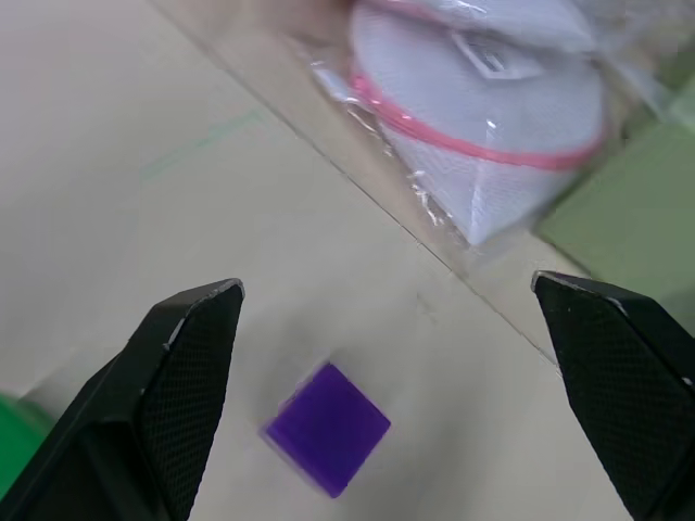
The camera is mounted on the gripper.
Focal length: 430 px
From the camera's viewpoint, the farther of the spot at (383, 185) and the spot at (652, 435) is the spot at (383, 185).
From the look of it, the spot at (478, 252) is 23.3 centimetres from the camera.
Between the spot at (660, 117) and the spot at (231, 61), the one more in the foreground is the spot at (660, 117).
Relative to the camera, the spot at (622, 125) sits at a depth of 26.2 centimetres.
The spot at (465, 151) is at a depth of 22.9 centimetres.
In the real scene, the spot at (660, 117) and the spot at (622, 125) are separated by 6.4 centimetres, point to point.
